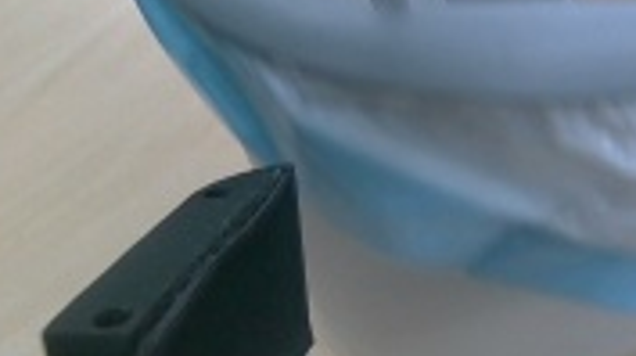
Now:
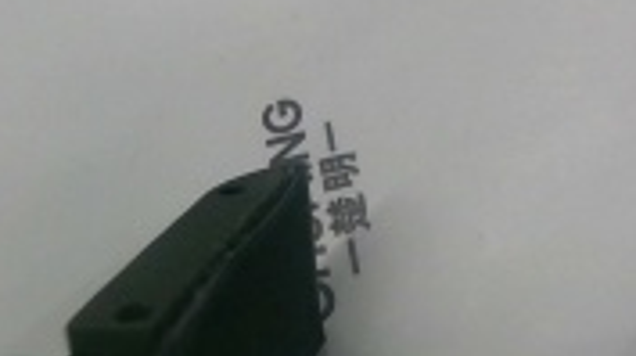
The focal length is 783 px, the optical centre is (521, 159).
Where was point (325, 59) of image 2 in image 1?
out of view
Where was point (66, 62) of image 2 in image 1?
out of view
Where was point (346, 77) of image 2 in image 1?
out of view
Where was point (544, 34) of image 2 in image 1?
out of view
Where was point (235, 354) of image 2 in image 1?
on the gripper
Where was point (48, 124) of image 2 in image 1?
out of view
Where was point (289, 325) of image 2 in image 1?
on the gripper
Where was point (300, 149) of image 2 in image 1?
out of view
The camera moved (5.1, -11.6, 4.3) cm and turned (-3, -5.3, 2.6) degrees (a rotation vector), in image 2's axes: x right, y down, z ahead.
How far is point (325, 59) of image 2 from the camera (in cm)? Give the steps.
In image 1: out of view, so can't triangulate
Depth by eye ≈ 11.4 cm
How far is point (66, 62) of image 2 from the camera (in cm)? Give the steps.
In image 1: out of view, so can't triangulate
Depth by eye ≈ 11.1 cm
